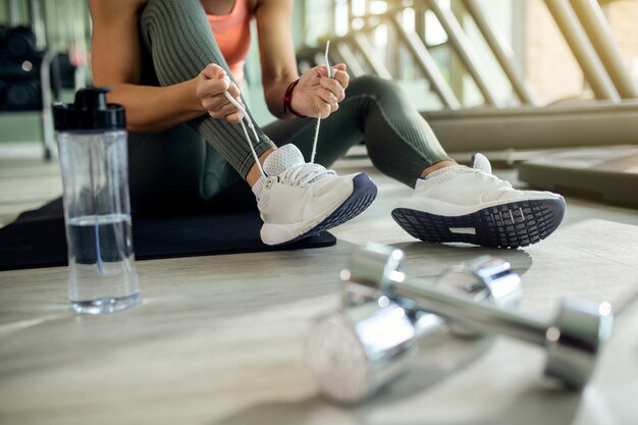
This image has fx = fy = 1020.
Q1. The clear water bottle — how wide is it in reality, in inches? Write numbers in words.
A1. Three inches

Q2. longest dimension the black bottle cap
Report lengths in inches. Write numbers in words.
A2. Three inches

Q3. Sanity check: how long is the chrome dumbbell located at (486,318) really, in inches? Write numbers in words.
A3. Nine inches

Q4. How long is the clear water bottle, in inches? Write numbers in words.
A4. Ten inches

